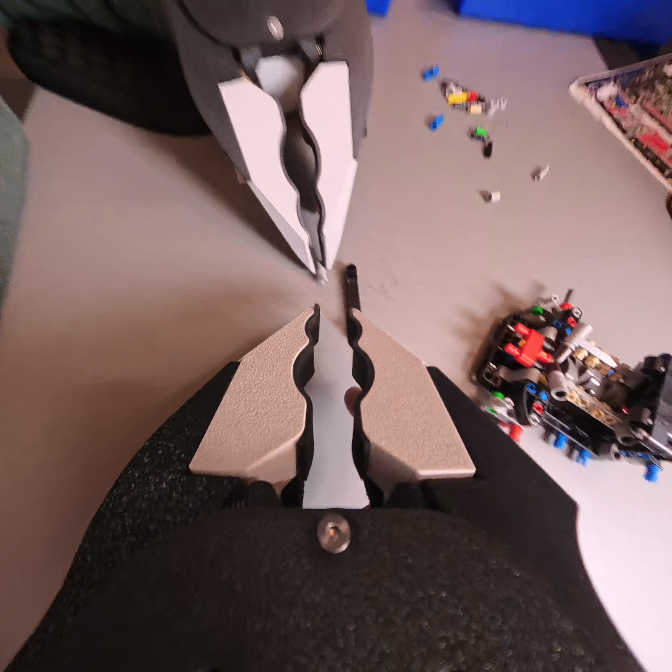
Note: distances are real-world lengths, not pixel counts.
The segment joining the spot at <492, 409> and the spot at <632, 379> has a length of 8.1 cm.
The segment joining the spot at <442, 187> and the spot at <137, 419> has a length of 27.5 cm.
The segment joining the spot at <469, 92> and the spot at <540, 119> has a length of 7.6 cm.
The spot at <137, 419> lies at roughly 15.8 cm from the camera.
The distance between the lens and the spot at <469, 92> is 27.2 cm.
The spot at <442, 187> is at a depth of 23.7 cm.
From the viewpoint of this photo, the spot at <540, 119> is 27.9 cm away.
